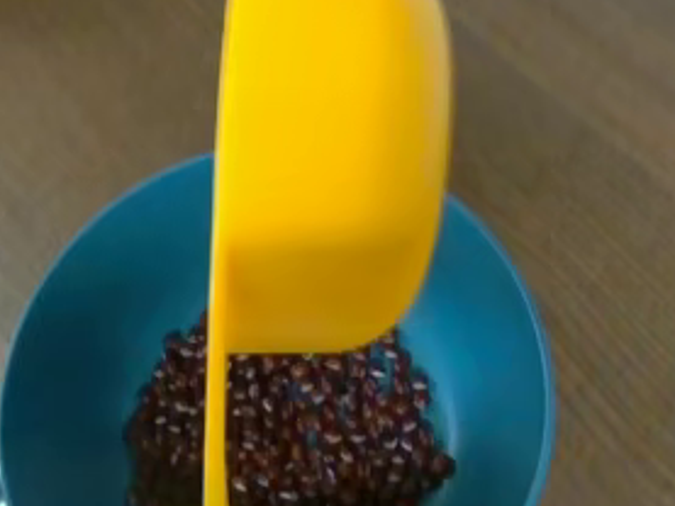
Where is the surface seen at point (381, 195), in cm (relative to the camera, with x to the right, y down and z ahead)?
(0.5, -0.7, 9.7)

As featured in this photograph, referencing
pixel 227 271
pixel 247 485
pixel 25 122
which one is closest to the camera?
pixel 227 271

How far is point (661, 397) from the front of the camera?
329mm

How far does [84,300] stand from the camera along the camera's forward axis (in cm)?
27.3

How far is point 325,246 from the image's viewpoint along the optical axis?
0.322 ft

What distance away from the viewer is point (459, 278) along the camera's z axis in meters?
0.27

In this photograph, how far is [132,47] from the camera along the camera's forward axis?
0.43 m

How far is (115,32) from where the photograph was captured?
1.449 ft

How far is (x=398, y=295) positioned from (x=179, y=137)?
32.0 centimetres

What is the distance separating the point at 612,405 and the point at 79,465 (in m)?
0.21

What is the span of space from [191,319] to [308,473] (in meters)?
0.08

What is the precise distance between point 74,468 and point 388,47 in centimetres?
21.6

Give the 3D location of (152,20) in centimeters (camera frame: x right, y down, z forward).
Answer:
(-10.6, -13.2, 44.3)

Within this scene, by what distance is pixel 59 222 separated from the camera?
389 millimetres

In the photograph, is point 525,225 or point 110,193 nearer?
point 525,225

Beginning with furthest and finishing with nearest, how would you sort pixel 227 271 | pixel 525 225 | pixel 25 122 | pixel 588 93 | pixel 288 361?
pixel 25 122 > pixel 588 93 > pixel 525 225 > pixel 288 361 > pixel 227 271

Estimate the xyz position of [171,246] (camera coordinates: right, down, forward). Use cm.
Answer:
(-6.3, -0.2, 29.2)

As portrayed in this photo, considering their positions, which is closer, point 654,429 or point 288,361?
point 288,361

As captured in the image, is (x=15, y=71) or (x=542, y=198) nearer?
(x=542, y=198)

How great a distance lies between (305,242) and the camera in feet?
0.32

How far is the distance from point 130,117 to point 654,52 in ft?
0.86

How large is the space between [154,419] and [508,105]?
0.738ft

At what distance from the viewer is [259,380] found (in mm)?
297
